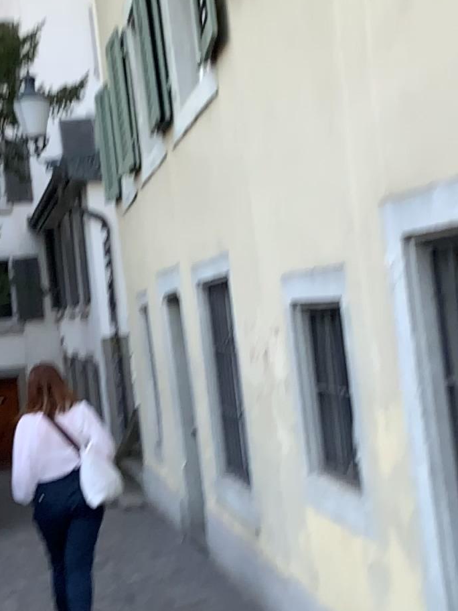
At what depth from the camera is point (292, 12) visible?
4211mm

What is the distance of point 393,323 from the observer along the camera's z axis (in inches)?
136

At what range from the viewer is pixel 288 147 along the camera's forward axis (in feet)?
14.8

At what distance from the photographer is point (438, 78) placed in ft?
9.29

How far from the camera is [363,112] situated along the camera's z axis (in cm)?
346

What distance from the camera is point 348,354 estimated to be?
3.97 meters

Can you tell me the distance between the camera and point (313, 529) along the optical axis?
485cm
